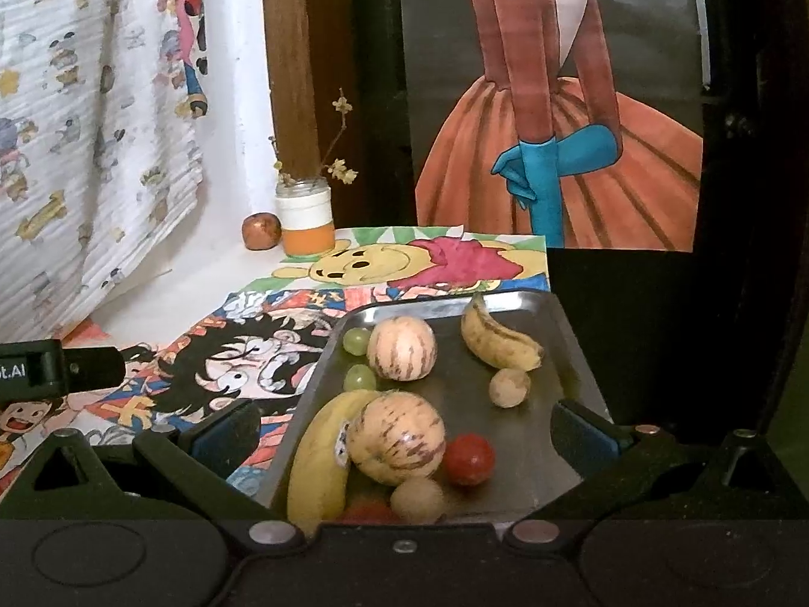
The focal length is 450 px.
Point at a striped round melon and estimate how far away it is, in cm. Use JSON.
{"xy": [401, 351], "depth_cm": 32.2}
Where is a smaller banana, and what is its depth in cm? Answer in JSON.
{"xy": [498, 345], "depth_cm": 33.0}
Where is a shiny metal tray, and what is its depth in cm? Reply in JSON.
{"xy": [532, 475], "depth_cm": 24.0}
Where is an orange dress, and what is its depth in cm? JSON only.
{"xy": [642, 201], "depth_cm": 81.0}
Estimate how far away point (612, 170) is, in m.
0.802
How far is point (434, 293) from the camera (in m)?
0.469
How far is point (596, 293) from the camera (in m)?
0.913
